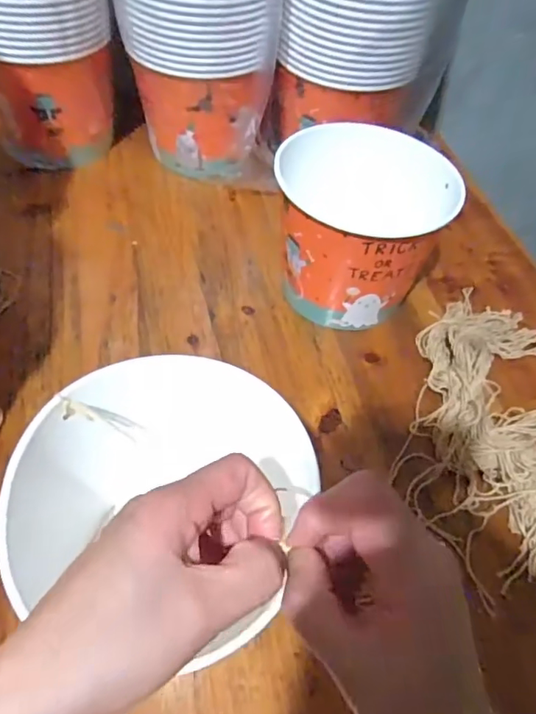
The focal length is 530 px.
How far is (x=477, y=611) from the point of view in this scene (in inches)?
14.42

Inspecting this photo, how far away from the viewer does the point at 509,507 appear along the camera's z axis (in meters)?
0.41

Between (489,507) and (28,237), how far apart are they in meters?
0.53

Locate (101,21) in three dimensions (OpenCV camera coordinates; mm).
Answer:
(-178, -359, 560)

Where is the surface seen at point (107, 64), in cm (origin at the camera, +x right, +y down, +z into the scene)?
(-19.3, -35.2, 62.9)

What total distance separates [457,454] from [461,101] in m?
0.82

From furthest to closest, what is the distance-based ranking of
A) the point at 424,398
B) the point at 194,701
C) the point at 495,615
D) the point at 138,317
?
the point at 138,317 > the point at 424,398 > the point at 495,615 > the point at 194,701

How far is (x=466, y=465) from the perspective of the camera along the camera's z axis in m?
0.41

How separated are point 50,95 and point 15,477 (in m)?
0.50

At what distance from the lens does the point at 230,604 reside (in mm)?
194

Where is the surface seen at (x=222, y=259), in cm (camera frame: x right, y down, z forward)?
(-5.0, -10.7, 57.6)

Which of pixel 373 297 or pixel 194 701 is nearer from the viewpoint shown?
pixel 194 701

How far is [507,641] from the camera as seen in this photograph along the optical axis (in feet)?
1.18

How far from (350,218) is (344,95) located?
244 mm

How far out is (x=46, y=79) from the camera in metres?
0.59

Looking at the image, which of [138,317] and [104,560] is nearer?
[104,560]

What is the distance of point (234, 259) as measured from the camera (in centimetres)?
57.6

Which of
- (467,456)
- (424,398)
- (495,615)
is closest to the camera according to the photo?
(495,615)

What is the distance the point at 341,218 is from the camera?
16.81 inches

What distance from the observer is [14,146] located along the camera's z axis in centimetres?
64.3

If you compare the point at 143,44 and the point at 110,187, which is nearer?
the point at 143,44

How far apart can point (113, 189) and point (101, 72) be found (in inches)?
5.37

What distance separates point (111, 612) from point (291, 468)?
130 mm
